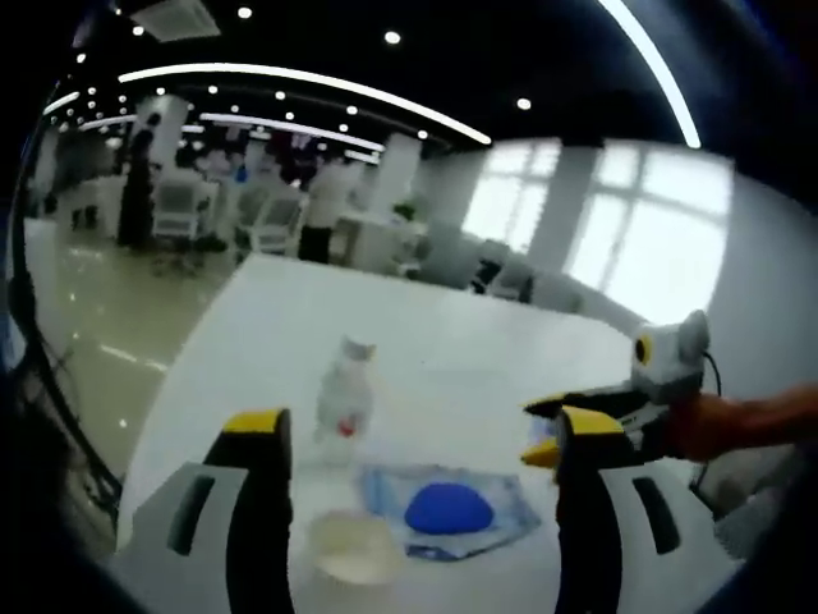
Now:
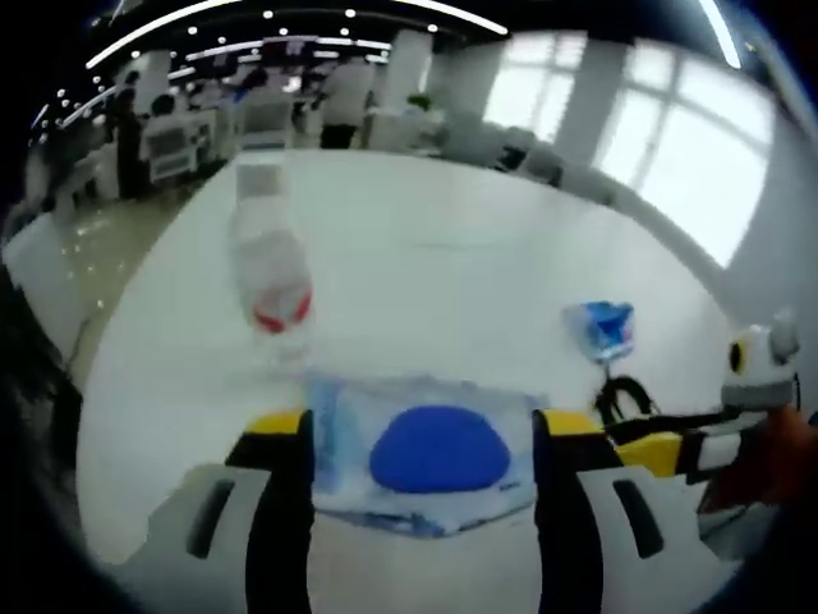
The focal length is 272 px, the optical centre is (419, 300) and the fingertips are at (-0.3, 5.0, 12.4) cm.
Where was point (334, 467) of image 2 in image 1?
[384, 520]
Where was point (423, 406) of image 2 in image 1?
[436, 483]
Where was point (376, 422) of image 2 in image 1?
[407, 494]
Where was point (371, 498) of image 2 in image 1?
[409, 537]
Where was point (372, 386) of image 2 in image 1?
[401, 472]
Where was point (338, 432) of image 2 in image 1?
[384, 500]
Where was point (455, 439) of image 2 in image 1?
[458, 502]
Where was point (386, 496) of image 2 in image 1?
[418, 536]
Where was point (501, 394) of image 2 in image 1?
[487, 475]
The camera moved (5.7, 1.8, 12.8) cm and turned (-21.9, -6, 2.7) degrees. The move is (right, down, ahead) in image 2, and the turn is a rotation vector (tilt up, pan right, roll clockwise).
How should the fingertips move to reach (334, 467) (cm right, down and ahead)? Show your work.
Match in image 1: (384, 520)
Lens distortion: too large to triangulate
Depth by eye ≈ 15.3 cm
Right of the camera ≈ -5.8 cm
Down from the camera ≈ 11.4 cm
Offset = (right, down, depth) − fingertips = (-5.8, 11.4, 15.3) − (-0.3, 5.0, 12.4) = (-5.5, 6.4, 2.9) cm
If I closed now, would that point be between the fingertips? no
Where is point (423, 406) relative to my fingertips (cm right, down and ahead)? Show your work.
Match in image 1: (436, 483)
Lens distortion: too large to triangulate
Depth by eye ≈ 20.4 cm
Right of the camera ≈ 0.3 cm
Down from the camera ≈ 8.4 cm
Offset = (right, down, depth) − fingertips = (0.3, 8.4, 20.4) − (-0.3, 5.0, 12.4) = (0.6, 3.4, 8.0) cm
If I closed now, would that point be between the fingertips? no
